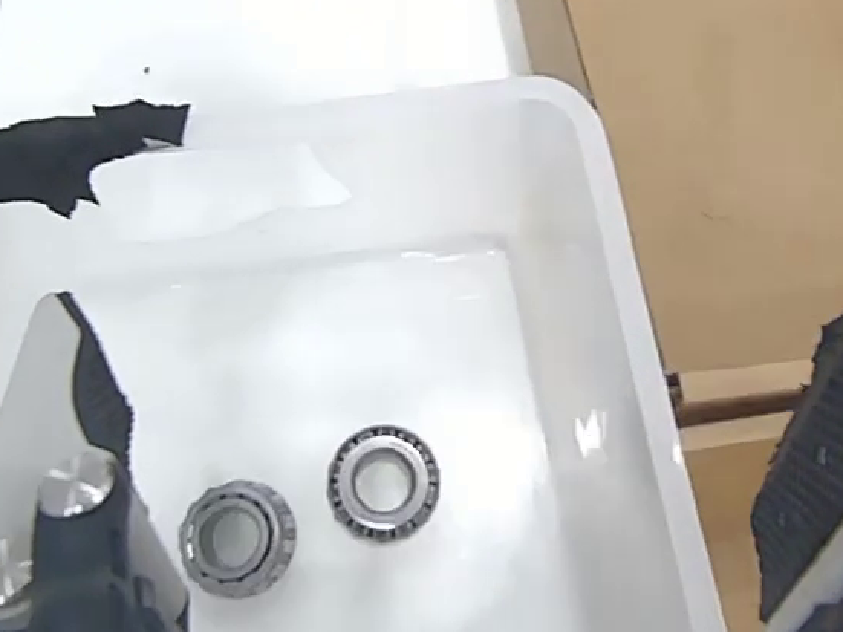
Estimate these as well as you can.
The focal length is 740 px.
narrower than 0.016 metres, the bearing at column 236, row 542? No
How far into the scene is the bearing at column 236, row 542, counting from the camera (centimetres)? 24.6 centimetres
